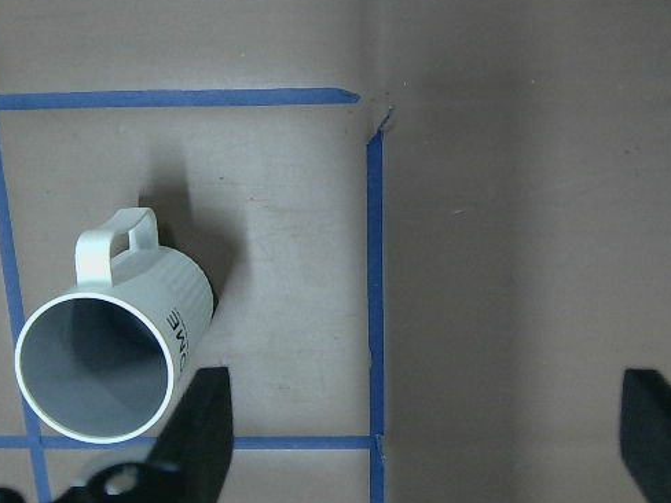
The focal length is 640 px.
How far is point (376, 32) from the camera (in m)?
0.380
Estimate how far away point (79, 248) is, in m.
0.330
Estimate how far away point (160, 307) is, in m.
0.340
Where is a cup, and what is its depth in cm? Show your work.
Position in the image: (101, 355)
Edge pixels: (56, 429), (168, 248)
Size in pixels = √((168 − 56)² + (429 − 248)²) = 213 px
True size ≈ 11.7 cm
Distance = focal length × true size / size in pixels = 640 × 11.7 / 213 = 35.2 cm
